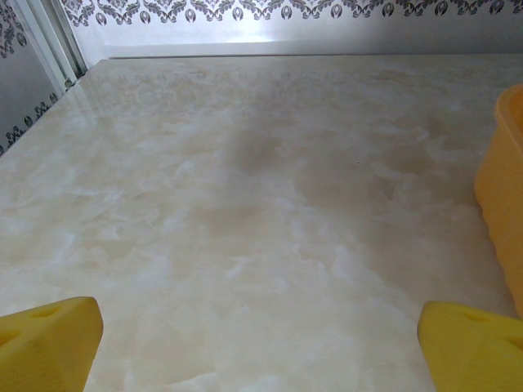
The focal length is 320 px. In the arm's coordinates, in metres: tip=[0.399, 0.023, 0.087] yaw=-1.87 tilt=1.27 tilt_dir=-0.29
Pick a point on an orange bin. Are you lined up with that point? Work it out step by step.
Orange bin: pixel (498, 185)
Where the gripper would land, going straight down: below the picture
Error right in the picture ≈ 0.131 m
Error up in the picture ≈ 0.088 m
Picture right, in the arm's axes = (cos(yaw), sin(yaw)) = (cos(-1.87), sin(-1.87)) = (-0.295, -0.956)
Picture up, in the arm's axes = (-sin(yaw), cos(yaw)) = (0.956, -0.295)
Move = error right × picture right + error up × picture up = 0.131 × (-0.295, -0.956) + 0.088 × (0.956, -0.295) = (0.045, -0.151) m
Target = tip + move = (0.399, 0.023) + (0.045, -0.151) = (0.444, -0.128) m
Length of the move = √(0.045² + (-0.151)²) = 0.158 m
Lined up (within 0.02 m)? 0.158 ≥ 0.02, so no
